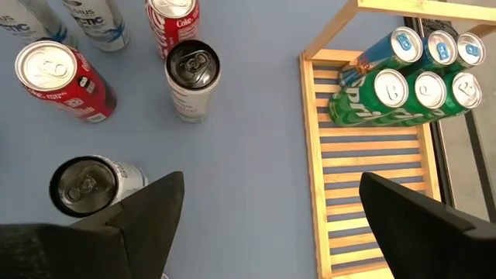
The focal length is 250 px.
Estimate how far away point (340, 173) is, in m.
0.438
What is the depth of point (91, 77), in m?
0.276
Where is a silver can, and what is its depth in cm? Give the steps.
Position in the image: (191, 63)
Edge pixels: (169, 85), (220, 75)
Apparent span = √((220 − 169)² + (85 − 75)²) = 52 px
Actual span ≈ 5.2 cm
Distance = focal length × actual span ÷ apparent span = 250 × 5.2 ÷ 52 = 25.0 cm
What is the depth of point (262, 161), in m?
0.414
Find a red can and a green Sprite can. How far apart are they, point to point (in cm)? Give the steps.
Red can: at (173, 14), depth ≈ 28.3 cm
Green Sprite can: at (376, 94), depth ≈ 33.2 cm
Gap in the image plane ≈ 26.8 cm
Depth gap = 33.2 − 28.3 = 4.9 cm
Straight-line distance = √(gap in the image plane² + depth gap²) = √(26.8² + 4.9²) = 27.2 cm
